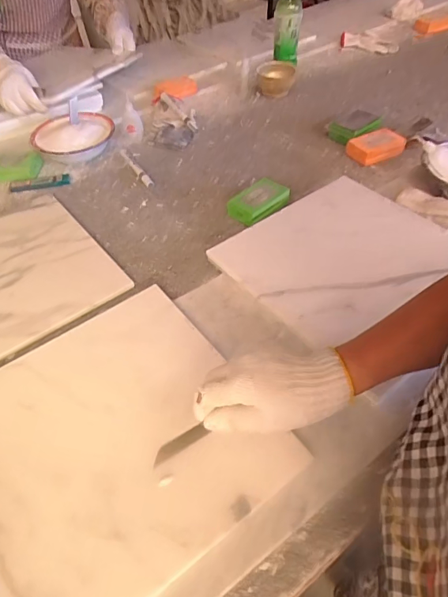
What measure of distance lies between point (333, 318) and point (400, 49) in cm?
105.1

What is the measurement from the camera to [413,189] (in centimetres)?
70.9

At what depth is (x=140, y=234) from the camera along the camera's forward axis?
68.2cm

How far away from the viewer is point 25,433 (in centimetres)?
44.7

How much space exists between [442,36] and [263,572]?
58.53 inches

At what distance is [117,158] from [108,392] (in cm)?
53.2

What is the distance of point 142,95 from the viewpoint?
1.023 meters

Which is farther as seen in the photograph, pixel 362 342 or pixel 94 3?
pixel 94 3

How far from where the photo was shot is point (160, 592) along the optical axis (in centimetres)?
36.4

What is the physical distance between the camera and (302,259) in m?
0.606

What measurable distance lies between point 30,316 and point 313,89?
0.875 metres

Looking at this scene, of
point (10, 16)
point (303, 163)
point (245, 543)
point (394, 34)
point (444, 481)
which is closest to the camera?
point (444, 481)

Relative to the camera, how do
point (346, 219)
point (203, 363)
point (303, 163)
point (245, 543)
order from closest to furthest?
point (245, 543), point (203, 363), point (346, 219), point (303, 163)

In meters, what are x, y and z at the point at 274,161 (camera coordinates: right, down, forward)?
(0.098, -0.272, 0.834)

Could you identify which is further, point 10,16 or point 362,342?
point 10,16

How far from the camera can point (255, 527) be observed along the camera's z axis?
39.6 centimetres

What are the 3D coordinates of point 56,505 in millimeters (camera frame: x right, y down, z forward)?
(-162, 198, 398)

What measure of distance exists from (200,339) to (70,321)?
0.187m

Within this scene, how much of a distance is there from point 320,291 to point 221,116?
0.593 meters

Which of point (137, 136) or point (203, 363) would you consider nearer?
point (203, 363)

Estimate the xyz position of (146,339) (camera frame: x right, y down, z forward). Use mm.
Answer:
(-99, 52, 528)

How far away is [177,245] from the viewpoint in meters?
0.668

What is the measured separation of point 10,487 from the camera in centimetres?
40.6
